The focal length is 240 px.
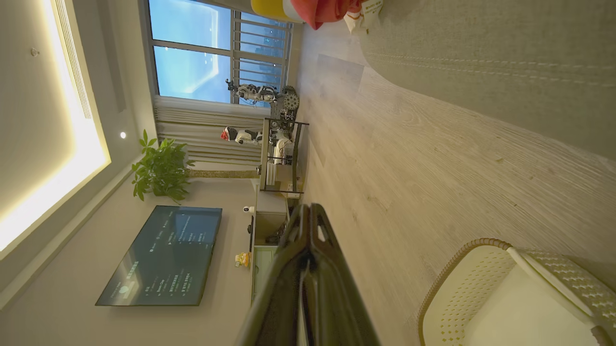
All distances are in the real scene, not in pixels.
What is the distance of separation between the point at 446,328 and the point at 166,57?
4.22 meters

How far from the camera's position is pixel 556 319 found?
0.34 metres

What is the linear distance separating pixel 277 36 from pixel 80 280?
3.61 metres

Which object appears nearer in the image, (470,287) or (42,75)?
(470,287)

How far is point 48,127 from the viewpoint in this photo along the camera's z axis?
2179mm

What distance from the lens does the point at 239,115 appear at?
3.69 m

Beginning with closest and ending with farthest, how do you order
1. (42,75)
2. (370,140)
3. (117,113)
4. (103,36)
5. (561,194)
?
(561,194) < (370,140) < (42,75) < (103,36) < (117,113)

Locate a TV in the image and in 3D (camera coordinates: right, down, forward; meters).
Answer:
(163, 254), at (-1.332, 0.747, 2.224)

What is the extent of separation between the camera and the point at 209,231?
2507mm

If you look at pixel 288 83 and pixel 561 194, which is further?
pixel 288 83

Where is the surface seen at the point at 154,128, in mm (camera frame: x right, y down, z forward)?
(-2274, -676, 3562)

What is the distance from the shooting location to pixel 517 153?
0.46 m

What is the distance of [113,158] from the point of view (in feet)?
10.26

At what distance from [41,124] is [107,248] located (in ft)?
4.21

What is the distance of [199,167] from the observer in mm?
3614

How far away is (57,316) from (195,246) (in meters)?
1.05

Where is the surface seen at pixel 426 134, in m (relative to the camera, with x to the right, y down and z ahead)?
(0.358, -0.120, 0.729)

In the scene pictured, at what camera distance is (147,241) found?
233.0 cm

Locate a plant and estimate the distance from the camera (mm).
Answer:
(161, 168), 3174 mm
